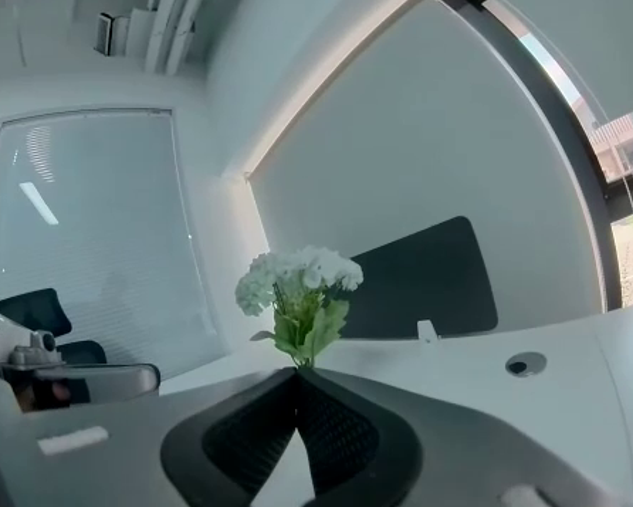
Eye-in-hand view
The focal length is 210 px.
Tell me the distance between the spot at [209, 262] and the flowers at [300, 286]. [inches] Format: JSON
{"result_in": 37.8}

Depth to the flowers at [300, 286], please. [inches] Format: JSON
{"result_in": 8.9}

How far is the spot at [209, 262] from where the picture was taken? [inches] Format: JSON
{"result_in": 40.4}

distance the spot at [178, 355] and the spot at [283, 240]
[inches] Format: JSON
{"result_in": 30.0}

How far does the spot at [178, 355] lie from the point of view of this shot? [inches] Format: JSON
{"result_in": 32.5}

